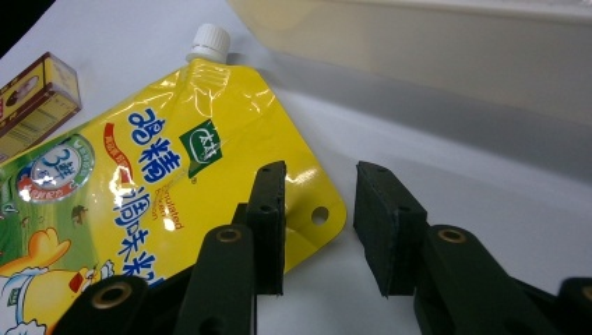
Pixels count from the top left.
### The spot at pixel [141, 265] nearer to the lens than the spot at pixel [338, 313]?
nope

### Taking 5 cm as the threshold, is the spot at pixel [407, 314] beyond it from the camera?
yep

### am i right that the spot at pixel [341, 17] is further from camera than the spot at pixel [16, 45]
nope

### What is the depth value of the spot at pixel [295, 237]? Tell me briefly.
I'd estimate 10.7 cm.

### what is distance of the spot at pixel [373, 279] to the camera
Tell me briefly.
It's about 10.3 cm away.

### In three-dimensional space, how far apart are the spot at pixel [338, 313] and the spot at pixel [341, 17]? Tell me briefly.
I'd say 10.0 cm.

